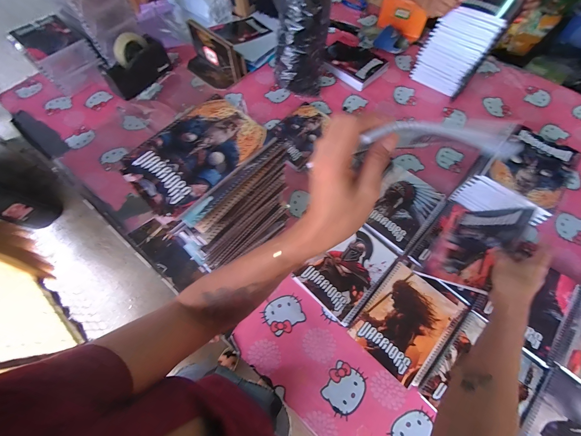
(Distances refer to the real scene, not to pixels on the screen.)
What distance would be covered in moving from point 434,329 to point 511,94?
83.3cm

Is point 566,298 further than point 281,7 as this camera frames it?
No

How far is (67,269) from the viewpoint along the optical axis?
1.542 meters

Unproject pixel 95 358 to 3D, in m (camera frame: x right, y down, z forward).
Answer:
(-0.177, 0.128, 0.230)

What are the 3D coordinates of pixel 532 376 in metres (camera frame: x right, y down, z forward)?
(0.467, 0.305, 0.488)

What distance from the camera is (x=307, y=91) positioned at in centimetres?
80.9

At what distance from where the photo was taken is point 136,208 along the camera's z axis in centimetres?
65.4

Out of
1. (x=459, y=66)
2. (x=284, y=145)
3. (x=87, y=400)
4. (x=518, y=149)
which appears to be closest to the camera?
(x=87, y=400)

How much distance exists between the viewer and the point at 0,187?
4.466ft

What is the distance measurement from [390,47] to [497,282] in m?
0.870

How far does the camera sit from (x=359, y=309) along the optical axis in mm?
540

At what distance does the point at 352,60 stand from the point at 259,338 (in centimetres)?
92.4

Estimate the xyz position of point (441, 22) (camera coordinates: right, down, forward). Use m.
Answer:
(0.419, -0.543, 0.701)

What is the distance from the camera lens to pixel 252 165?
0.389m

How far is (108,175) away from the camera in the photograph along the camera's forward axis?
2.389ft

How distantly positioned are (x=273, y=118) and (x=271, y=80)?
15.8 centimetres

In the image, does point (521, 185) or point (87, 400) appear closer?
point (87, 400)

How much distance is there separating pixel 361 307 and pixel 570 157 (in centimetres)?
58.0

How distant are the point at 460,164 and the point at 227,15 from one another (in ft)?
3.317

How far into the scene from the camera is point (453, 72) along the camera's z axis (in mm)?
767

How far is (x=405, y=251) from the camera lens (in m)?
0.593

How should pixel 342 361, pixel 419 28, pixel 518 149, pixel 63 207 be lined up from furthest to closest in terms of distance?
pixel 63 207 > pixel 419 28 > pixel 518 149 > pixel 342 361

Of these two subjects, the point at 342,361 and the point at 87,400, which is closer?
the point at 87,400
